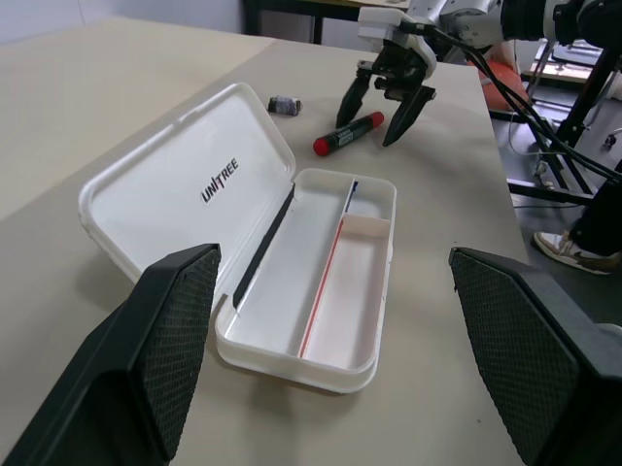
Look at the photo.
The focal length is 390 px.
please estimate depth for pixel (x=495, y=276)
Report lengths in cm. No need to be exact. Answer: About 8 centimetres from the camera.
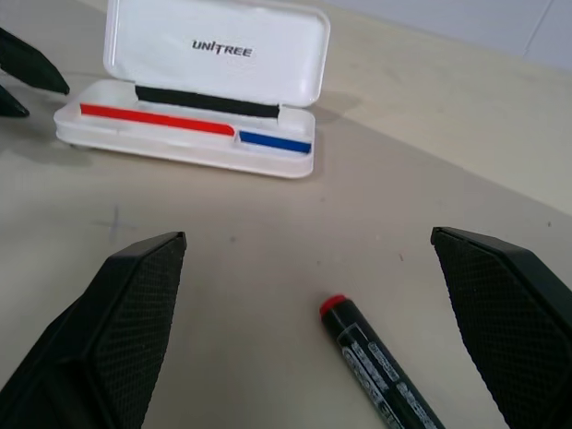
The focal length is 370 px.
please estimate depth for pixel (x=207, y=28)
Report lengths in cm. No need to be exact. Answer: About 27 centimetres from the camera.
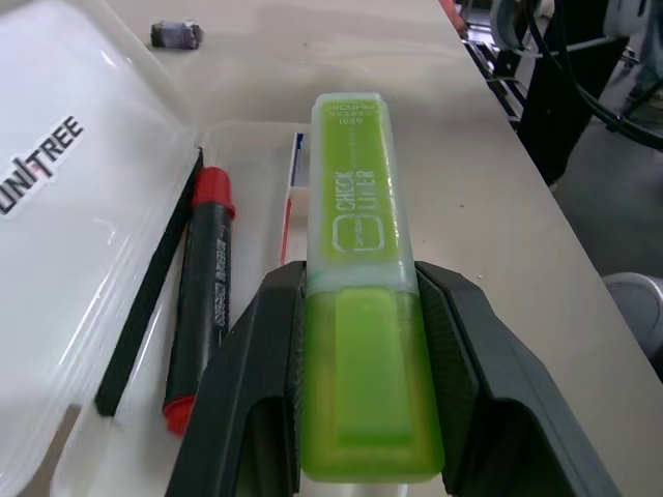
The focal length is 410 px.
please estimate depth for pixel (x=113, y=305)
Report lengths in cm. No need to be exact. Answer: About 12 centimetres from the camera.
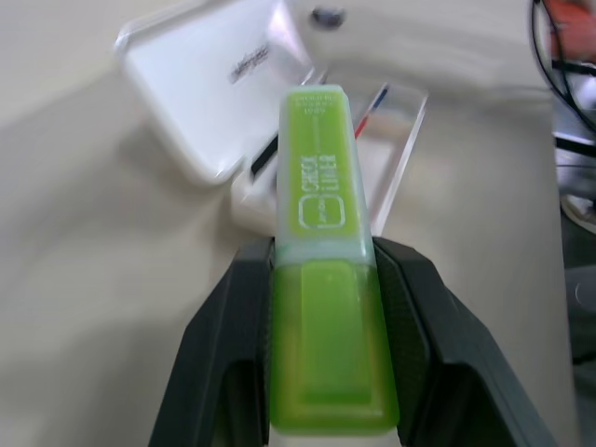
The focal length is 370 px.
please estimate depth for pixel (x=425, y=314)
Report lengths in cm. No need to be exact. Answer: About 6 centimetres from the camera.
